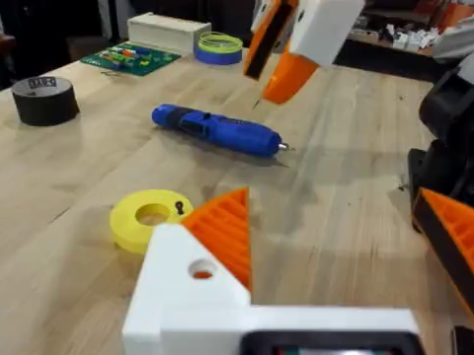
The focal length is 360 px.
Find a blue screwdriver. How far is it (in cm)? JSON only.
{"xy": [243, 136], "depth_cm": 51.5}
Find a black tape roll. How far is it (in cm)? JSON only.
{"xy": [43, 94], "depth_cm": 55.6}
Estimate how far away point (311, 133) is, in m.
0.612
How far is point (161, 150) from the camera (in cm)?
52.9
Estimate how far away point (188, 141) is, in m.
0.554
